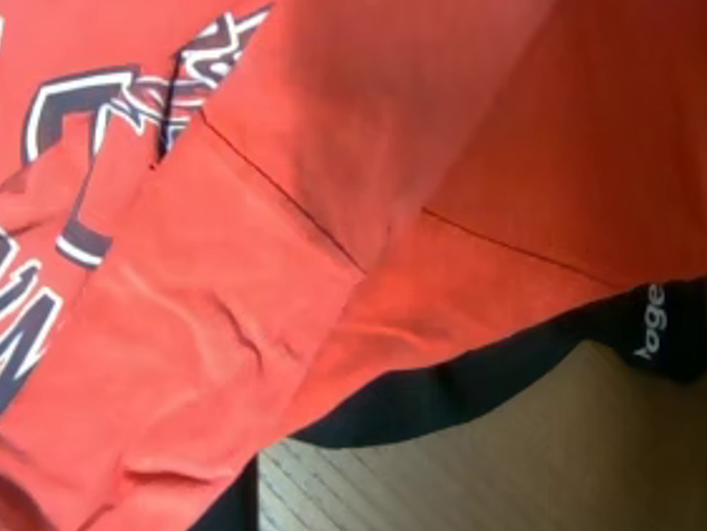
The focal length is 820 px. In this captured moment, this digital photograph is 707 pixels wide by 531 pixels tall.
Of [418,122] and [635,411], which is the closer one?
[418,122]

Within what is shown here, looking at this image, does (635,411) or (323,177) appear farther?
(635,411)

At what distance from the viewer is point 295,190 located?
226 millimetres

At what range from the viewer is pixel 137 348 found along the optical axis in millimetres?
233

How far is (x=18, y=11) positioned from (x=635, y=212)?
18.6 centimetres

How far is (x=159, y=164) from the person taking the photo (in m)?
0.230

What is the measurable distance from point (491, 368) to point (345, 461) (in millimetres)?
57

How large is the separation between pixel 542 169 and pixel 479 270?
3.4cm

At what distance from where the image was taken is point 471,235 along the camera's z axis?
0.768 ft

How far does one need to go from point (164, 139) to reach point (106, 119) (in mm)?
18

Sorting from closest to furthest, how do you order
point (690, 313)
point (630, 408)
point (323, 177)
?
point (323, 177), point (690, 313), point (630, 408)

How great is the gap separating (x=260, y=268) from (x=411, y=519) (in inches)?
4.03

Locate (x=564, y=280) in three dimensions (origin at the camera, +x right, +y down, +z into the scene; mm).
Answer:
(61, 4, 235)

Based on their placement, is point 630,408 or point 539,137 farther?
point 630,408

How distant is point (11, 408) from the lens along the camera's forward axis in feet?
0.772

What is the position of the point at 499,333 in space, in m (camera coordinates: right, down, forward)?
(0.043, 0.020, 0.239)

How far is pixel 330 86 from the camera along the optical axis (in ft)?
0.741

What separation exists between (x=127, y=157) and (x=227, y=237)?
3.8 centimetres

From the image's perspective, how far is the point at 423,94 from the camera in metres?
0.227

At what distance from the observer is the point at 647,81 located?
0.237m

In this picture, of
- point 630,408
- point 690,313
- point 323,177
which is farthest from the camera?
point 630,408

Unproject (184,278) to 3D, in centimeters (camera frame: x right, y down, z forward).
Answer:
(-4.7, 0.4, 22.9)

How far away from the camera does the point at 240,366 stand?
0.233m
